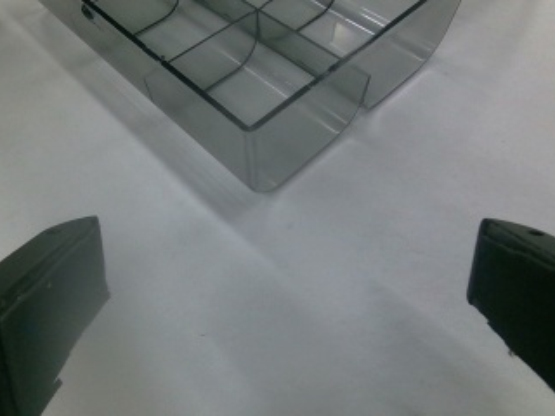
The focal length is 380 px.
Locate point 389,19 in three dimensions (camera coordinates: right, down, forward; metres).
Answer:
(0.057, -0.097, 0.197)

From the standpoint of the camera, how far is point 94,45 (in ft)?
0.600

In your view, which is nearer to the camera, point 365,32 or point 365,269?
point 365,269

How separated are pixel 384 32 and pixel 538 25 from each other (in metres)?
0.126

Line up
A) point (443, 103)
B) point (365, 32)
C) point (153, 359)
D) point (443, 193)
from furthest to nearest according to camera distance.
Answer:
1. point (365, 32)
2. point (443, 103)
3. point (443, 193)
4. point (153, 359)

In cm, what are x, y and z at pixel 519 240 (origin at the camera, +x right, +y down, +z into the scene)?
(4.5, 0.6, 7.4)

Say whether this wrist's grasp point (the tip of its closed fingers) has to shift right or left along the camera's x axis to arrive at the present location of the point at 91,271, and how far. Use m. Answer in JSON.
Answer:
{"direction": "left", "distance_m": 0.043}

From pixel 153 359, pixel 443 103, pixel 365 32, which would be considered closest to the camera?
pixel 153 359

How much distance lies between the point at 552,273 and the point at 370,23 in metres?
0.168

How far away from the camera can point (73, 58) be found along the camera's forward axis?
18.7 cm

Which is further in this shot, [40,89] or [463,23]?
[463,23]

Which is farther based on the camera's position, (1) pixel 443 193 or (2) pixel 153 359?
(1) pixel 443 193

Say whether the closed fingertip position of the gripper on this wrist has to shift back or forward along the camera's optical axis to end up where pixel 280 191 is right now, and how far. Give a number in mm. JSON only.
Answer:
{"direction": "forward", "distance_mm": 35}

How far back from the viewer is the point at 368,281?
0.430 feet

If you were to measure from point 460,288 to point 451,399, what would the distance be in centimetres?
3.5

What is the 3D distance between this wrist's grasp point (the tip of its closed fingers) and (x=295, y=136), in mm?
37

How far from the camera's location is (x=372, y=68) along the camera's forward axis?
0.140m

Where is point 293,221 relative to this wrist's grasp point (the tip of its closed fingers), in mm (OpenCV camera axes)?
(5, -2, 29)

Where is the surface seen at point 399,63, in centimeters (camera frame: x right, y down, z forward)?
(5.1, -6.1, 16.2)

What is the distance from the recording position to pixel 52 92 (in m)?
0.175

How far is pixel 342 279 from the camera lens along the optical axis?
0.430 feet

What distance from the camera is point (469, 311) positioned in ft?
0.415

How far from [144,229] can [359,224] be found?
0.264ft

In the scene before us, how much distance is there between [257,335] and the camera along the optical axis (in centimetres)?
12.2

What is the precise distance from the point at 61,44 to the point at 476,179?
21.1 cm

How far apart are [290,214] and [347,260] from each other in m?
0.027

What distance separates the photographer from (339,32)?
0.193m
